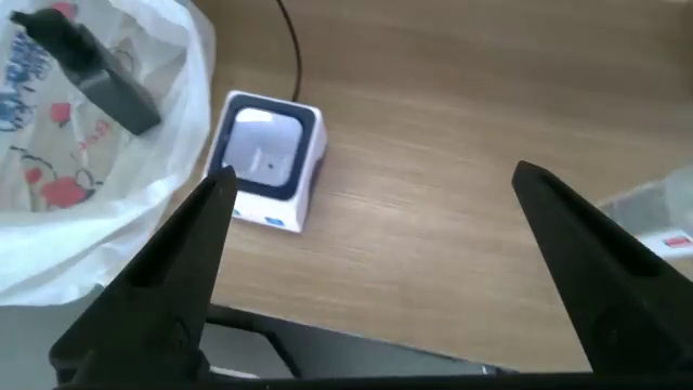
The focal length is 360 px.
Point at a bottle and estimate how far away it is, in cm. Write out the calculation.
Pixel: (94, 70)
Edge pixels: (71, 82), (105, 49)
Size in the image = √((105 − 71)² + (82 − 49)²) = 47 px
True size ≈ 4.1 cm
Distance = focal length × true size / size in the image = 360 × 4.1 / 47 = 31.4 cm
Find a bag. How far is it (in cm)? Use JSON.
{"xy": [92, 178], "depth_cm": 37.8}
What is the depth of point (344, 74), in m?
0.421
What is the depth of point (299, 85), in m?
0.411
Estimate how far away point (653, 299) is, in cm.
6.7
